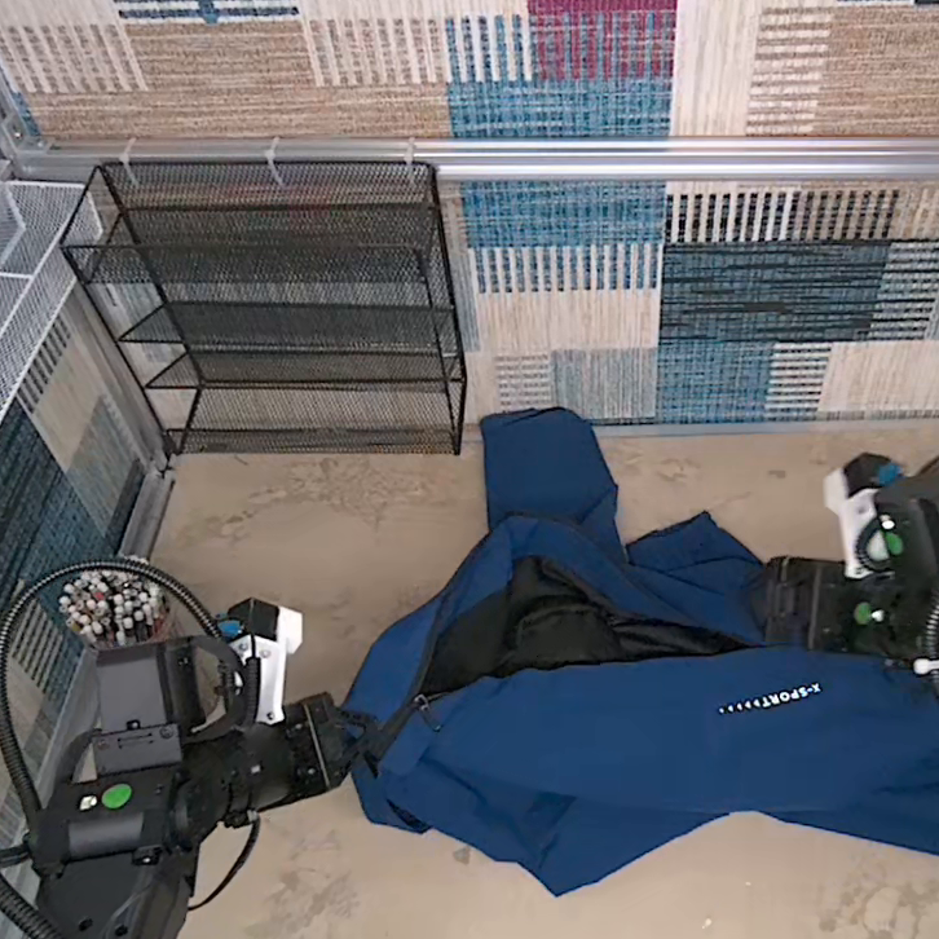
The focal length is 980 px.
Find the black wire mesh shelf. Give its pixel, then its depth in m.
(260, 307), 1.119 m
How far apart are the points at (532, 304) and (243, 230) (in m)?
0.318
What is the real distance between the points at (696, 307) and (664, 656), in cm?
41.6
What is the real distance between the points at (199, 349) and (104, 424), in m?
0.147
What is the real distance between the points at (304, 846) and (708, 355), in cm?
70.5
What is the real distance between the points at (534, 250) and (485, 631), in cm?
42.7
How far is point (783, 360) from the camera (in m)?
1.193
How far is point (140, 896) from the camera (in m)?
0.501
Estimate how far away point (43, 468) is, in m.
1.023
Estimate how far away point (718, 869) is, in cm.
89.2
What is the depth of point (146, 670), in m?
0.589
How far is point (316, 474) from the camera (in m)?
1.195
